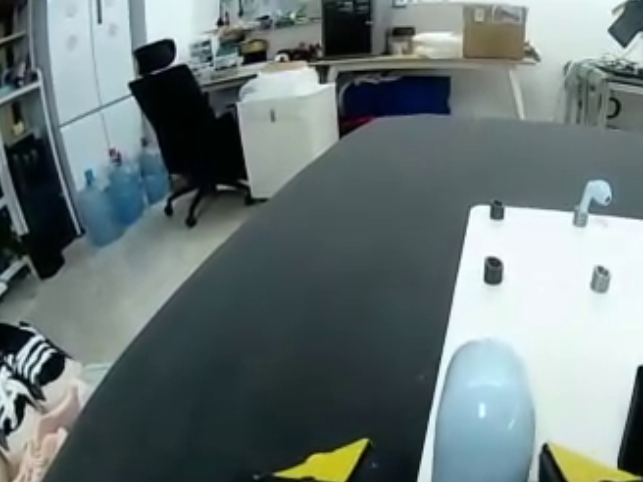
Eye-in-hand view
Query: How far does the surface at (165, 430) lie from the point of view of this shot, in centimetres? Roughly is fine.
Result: ~17 cm.
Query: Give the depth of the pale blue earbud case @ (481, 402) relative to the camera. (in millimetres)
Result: ~78 mm.
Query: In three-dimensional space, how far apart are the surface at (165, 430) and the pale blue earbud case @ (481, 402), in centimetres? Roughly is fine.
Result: ~16 cm.
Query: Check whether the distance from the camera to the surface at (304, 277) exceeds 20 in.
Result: No.
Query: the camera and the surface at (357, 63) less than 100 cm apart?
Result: No.
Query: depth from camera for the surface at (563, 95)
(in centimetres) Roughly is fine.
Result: ~248 cm.
